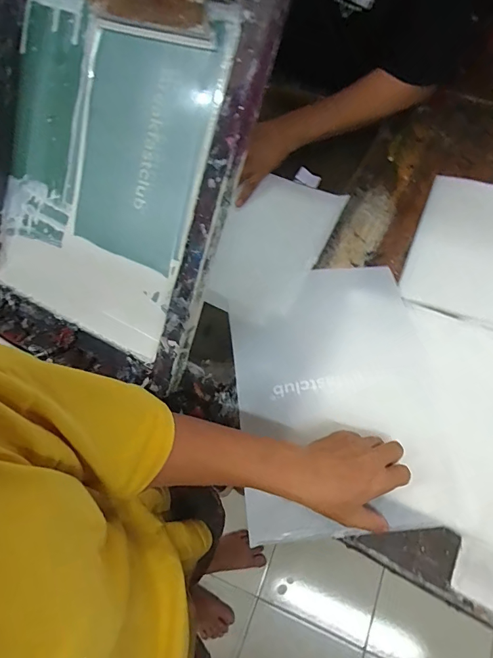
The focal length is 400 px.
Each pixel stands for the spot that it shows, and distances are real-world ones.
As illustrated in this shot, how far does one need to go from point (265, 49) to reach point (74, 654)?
0.468m

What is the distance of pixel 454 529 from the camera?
0.444 metres

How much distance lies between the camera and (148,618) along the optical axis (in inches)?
14.63

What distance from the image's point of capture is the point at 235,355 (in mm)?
562

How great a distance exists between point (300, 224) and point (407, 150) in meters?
0.264

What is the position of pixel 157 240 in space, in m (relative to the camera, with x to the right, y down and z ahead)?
(-0.112, -0.112, 0.509)

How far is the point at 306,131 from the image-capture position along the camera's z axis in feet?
2.244

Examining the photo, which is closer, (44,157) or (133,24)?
(133,24)

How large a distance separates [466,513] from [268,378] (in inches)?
10.69

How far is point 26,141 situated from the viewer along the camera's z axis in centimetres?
54.4

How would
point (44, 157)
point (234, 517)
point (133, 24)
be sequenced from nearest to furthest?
point (133, 24) → point (44, 157) → point (234, 517)

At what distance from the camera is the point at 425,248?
1.999ft

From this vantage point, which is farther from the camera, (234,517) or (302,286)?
(234,517)

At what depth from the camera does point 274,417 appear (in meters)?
0.523

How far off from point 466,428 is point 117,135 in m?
0.539

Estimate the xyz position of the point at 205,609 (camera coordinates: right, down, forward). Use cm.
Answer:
(-10.7, 75.1, 110.5)

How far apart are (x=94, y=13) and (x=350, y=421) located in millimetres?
563

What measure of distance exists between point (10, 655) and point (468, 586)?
447mm

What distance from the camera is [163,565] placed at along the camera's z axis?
1.411ft

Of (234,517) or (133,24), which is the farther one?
(234,517)

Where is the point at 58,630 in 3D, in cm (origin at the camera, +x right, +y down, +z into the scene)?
(-9.3, 15.0, 20.7)

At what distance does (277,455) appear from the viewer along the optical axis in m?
0.405

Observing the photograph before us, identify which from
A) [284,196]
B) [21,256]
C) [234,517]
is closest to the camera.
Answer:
[21,256]
